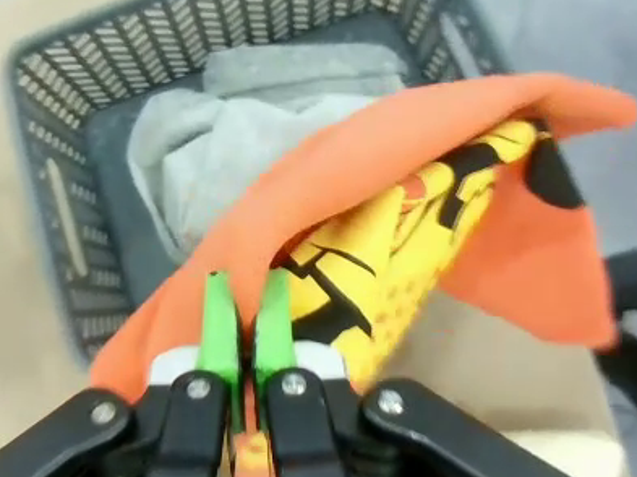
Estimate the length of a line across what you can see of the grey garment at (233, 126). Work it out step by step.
True size ≈ 18.4 cm
Endpoints: (143, 197), (337, 45)
Apparent size = √((337 - 143)² + (197 - 45)²) = 246 px
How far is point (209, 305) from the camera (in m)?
0.127
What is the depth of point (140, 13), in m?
0.376
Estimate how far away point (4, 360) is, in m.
0.427
